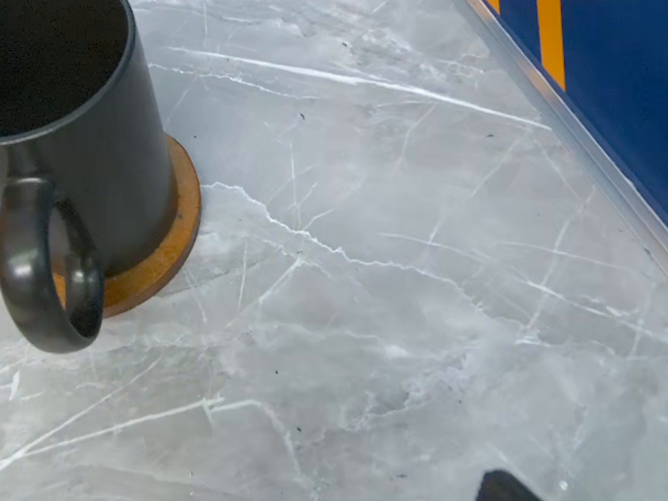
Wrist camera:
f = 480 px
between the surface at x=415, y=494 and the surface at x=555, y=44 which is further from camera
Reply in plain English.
The more distant is the surface at x=555, y=44.
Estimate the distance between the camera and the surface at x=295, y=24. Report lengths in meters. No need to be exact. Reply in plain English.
Estimated at 0.31 m.
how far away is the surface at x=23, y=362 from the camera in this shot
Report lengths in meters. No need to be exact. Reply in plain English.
Maybe 0.20 m.
